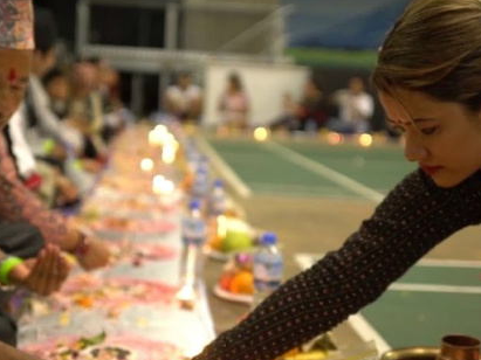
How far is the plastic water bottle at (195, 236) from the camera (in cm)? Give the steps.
Edges: (195, 198), (190, 284)
Real size ≈ 37.3 cm
Size in pixels = √((195 - 190)² + (284 - 198)²) = 86 px
Focal length ≈ 970 px
Distance from the camera = focal length · real size / size in pixels = 970 · 37.3 / 86 = 420.7 cm
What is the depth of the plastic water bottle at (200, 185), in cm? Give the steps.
Edges: (204, 161), (195, 199)
Real size ≈ 23.3 cm
Size in pixels = √((204 - 195)² + (199 - 161)²) = 39 px
Distance from the camera = focal length · real size / size in pixels = 970 · 23.3 / 39 = 579.5 cm
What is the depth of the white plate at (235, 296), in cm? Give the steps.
Edges: (212, 288), (253, 301)
Real size ≈ 15.7 cm
Size in pixels = √((253 - 212)² + (301 - 288)²) = 43 px
Distance from the camera = focal length · real size / size in pixels = 970 · 15.7 / 43 = 354.2 cm
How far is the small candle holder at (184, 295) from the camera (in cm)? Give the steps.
Edges: (186, 284), (186, 309)
Real size ≈ 9.0 cm
Size in pixels = 309 - 284 = 25 px
Distance from the camera = focal length · real size / size in pixels = 970 · 9.0 / 25 = 349.2 cm
